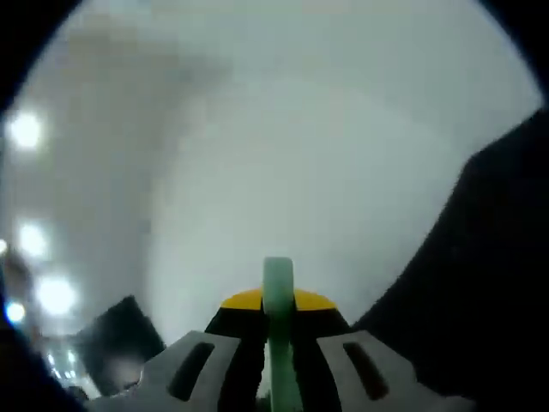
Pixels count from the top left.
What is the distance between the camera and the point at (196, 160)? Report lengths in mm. 868
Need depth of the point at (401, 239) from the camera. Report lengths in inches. 18.0
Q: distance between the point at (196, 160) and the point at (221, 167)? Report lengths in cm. 20.2
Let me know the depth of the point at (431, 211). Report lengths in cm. 40.4
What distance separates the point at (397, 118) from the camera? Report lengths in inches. 16.7
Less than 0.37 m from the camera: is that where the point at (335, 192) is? no
